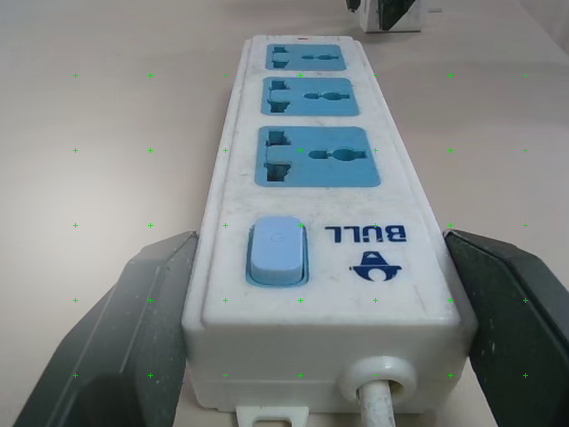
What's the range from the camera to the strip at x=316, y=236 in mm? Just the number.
98
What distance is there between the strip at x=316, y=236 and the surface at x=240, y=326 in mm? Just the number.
28
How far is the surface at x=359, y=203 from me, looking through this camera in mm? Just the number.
108
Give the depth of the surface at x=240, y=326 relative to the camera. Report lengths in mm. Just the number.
79
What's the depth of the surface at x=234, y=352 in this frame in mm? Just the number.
83
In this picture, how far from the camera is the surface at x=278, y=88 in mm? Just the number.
173
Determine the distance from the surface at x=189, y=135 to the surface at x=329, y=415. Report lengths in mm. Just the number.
128
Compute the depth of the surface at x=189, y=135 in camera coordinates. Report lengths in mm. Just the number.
186
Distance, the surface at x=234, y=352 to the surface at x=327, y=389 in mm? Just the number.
23
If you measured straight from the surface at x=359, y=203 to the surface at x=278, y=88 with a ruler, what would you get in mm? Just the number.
82
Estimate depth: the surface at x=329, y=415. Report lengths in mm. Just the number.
98
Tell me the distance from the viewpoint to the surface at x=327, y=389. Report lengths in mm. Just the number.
92
